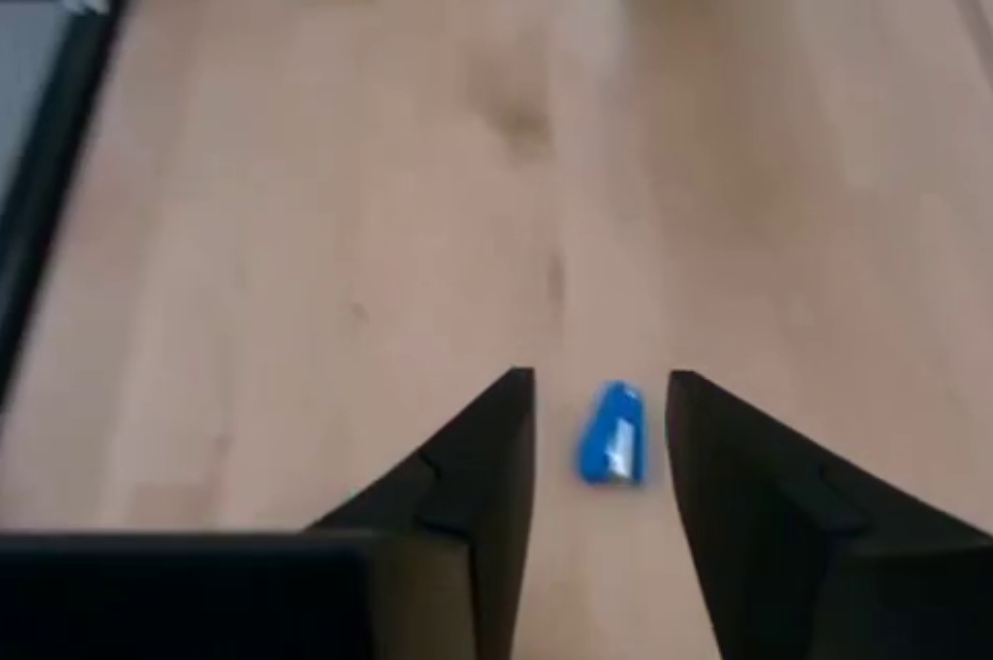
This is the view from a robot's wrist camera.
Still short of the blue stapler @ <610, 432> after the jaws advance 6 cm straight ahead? yes
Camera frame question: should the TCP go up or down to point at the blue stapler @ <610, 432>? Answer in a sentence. That's a move down.
